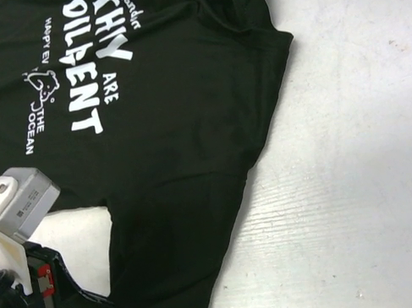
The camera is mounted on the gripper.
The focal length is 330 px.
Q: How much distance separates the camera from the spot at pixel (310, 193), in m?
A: 0.265 m
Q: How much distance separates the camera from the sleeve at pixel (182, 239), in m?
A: 0.289 m
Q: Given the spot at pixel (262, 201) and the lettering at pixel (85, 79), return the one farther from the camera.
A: The lettering at pixel (85, 79)
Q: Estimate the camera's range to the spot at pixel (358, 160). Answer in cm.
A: 25.7 cm
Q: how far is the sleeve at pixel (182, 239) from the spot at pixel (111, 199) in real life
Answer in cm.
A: 8.5 cm
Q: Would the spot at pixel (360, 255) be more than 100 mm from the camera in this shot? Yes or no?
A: Yes
